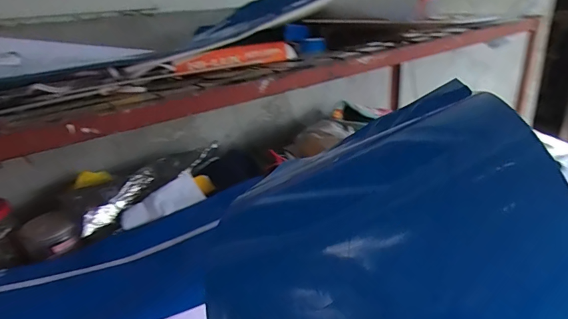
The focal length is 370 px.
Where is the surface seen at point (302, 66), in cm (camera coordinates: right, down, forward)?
(2.8, -13.8, 55.4)

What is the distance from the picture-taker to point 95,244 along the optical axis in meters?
0.71

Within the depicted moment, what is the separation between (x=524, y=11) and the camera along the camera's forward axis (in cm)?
76.8

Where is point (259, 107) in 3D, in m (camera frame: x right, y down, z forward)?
(-0.068, -0.145, 1.044)

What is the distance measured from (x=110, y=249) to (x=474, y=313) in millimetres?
641

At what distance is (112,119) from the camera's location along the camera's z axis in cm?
42.6

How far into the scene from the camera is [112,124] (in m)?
0.43

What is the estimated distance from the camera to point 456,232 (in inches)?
9.82

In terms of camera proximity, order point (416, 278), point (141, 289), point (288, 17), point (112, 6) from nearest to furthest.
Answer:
point (416, 278)
point (288, 17)
point (141, 289)
point (112, 6)

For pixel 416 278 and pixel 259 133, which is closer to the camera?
pixel 416 278

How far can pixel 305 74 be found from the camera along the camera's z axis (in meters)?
0.55

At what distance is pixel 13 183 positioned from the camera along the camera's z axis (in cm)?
81.0

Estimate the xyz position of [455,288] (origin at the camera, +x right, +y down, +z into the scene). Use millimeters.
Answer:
(109, 82, 237)

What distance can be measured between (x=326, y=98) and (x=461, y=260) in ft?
3.19

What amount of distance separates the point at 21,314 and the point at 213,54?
1.812 ft

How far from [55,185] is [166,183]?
0.28 metres

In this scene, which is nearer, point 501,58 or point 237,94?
point 237,94

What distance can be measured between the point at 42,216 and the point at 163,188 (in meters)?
0.24

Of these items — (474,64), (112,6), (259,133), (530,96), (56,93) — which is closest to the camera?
(56,93)

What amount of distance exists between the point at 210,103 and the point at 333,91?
74.3 cm

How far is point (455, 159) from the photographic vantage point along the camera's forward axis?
0.27 metres

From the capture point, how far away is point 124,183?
0.79m

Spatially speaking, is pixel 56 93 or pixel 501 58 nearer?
pixel 56 93
